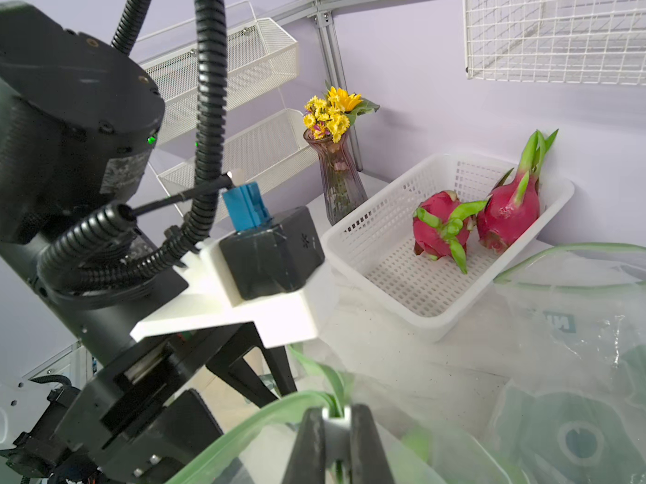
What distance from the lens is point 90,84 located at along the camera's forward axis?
12.6cm

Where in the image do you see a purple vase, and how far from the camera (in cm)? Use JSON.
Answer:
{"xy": [338, 183], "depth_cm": 65.8}

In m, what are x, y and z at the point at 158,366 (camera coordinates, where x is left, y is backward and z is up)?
(0.078, -0.150, -0.055)

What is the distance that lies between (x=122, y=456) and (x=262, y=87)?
0.574m

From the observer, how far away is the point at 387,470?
6.8 centimetres

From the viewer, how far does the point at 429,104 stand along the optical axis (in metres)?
0.624

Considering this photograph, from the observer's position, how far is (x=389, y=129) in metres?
0.750

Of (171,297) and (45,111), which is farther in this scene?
(171,297)

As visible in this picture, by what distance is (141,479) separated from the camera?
154 mm

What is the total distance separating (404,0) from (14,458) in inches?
32.94

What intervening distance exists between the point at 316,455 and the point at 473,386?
40.7 centimetres

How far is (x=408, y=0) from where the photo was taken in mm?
544

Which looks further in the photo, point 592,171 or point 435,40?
point 435,40

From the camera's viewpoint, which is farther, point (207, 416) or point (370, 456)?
point (207, 416)

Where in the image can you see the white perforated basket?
(418, 313)

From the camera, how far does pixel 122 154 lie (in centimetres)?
13.2

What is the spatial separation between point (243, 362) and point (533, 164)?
49.8 centimetres

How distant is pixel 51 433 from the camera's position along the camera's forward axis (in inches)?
15.68

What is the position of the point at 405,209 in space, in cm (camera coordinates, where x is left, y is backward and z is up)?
(-16.8, -62.7, 6.1)
